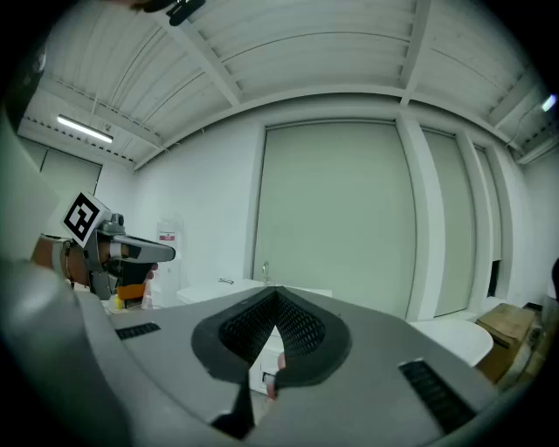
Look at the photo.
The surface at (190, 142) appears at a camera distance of 70.7 inches.
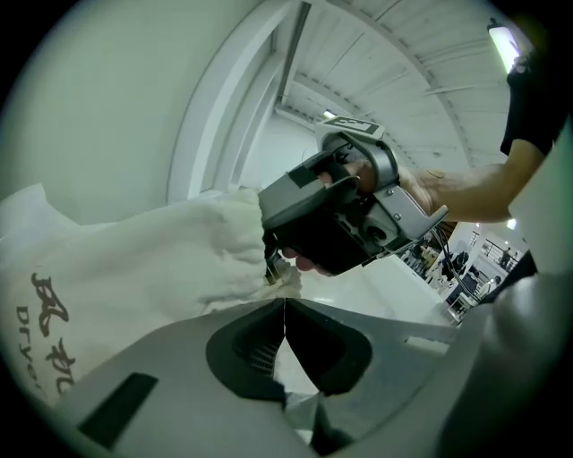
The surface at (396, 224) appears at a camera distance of 4.1 inches.
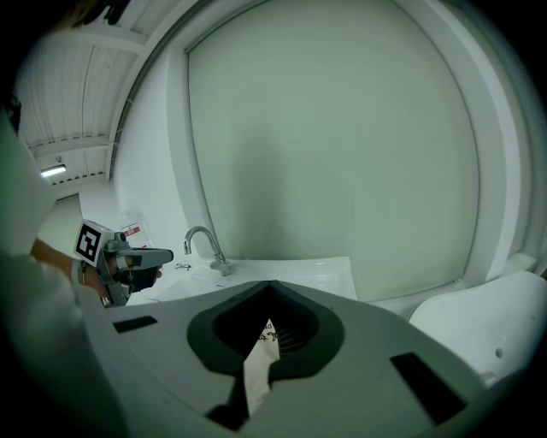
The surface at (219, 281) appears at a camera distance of 21.1 inches.
